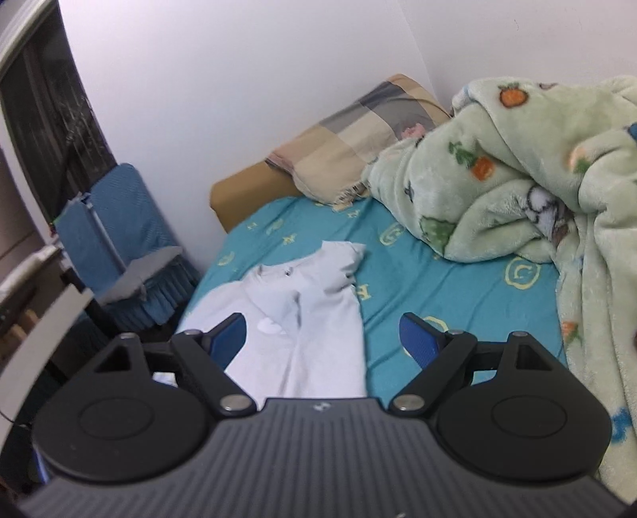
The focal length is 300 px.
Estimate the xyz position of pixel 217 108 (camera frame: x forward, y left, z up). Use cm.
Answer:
(113.5, 46.1, 60.2)

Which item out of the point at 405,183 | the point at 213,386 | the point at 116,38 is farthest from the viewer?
the point at 116,38

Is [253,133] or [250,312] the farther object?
[253,133]

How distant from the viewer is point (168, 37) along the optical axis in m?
0.956

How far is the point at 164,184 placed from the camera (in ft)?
4.175

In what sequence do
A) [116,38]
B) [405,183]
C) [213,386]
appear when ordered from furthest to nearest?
[116,38]
[405,183]
[213,386]

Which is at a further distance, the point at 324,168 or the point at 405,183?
the point at 324,168

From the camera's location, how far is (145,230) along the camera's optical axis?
4.273ft

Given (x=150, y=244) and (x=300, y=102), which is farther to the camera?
(x=150, y=244)

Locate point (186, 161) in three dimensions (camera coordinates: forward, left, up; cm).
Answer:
(123.2, 63.6, 39.3)

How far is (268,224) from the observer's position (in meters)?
1.012

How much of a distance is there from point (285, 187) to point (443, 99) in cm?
78.6

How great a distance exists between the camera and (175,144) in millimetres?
1190

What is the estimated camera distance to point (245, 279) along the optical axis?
0.704 meters

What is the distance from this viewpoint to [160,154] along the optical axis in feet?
3.956

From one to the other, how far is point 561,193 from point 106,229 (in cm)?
178.6

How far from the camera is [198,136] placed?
1.183 meters

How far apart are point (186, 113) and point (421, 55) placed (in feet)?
3.536

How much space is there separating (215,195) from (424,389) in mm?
1277

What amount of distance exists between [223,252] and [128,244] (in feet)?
2.525

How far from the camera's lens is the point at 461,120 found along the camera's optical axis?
0.423m

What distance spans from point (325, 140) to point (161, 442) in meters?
1.061

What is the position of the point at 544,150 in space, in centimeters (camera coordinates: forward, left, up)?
(29.8, -29.4, 12.8)
